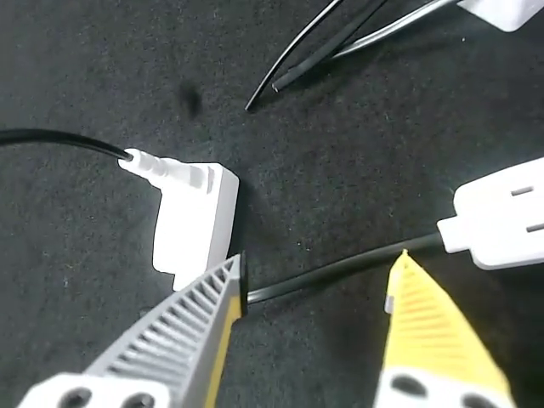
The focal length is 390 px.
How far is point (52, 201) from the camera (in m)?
0.222
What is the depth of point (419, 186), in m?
0.149
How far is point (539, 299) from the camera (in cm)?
12.6
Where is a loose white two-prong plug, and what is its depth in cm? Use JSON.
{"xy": [191, 218], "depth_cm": 16.1}
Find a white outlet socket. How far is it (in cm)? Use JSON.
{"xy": [502, 225], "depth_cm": 12.0}
